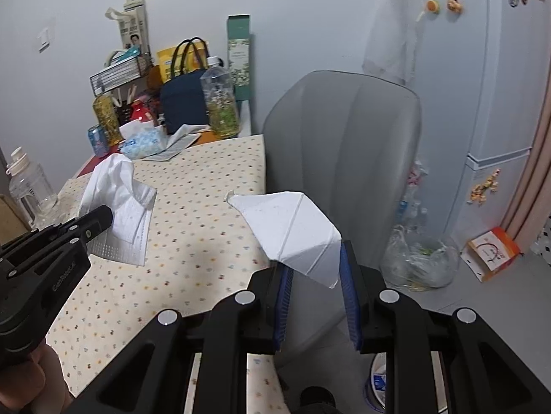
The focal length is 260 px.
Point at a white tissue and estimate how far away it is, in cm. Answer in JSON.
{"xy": [293, 232], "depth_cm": 11.4}
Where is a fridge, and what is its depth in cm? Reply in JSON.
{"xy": [481, 58], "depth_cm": 65.5}
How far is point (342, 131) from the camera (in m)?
0.650
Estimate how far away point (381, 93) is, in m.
0.546
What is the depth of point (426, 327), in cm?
6.1
